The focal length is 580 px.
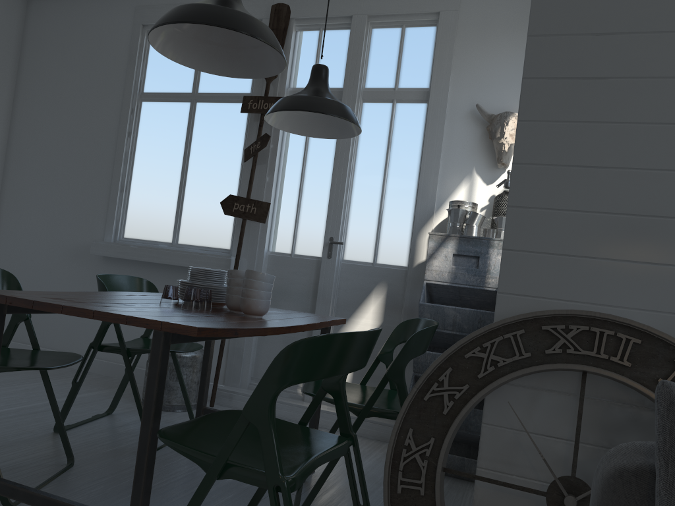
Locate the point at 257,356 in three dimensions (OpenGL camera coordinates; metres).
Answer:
(-0.68, -0.79, -4.94)

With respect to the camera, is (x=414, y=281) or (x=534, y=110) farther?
(x=414, y=281)

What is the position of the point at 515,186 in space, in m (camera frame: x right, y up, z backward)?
(0.61, 0.26, -1.99)

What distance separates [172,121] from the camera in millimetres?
5424

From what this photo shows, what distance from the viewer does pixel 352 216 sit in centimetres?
475

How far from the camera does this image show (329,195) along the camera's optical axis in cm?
483

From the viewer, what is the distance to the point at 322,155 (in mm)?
4880

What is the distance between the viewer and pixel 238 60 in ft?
10.0

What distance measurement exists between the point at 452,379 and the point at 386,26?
365cm

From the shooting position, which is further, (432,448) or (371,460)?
(371,460)

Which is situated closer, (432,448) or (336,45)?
(432,448)

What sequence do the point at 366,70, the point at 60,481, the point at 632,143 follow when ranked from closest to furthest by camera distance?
the point at 632,143
the point at 60,481
the point at 366,70

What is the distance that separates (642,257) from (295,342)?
1.13 metres

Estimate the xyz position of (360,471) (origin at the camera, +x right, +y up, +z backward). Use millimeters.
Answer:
(86, -761, -2140)

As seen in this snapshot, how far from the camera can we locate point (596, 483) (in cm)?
143

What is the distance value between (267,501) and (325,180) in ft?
8.90

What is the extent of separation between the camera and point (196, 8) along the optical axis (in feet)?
8.23

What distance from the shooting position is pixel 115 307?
2287 mm

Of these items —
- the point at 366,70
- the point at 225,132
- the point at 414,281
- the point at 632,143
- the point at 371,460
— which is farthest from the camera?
the point at 225,132

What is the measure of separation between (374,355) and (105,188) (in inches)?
119

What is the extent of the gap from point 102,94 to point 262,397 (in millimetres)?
4953

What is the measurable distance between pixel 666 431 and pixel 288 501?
3.12 ft

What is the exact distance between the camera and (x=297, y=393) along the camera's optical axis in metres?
4.78
